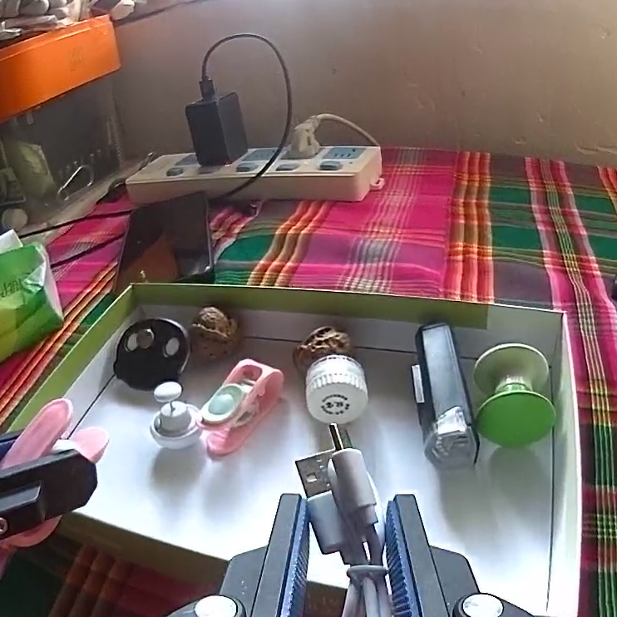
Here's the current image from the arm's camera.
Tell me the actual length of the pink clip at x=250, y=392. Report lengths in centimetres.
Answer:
4.8
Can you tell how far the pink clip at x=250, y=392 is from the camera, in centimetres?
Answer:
22.8
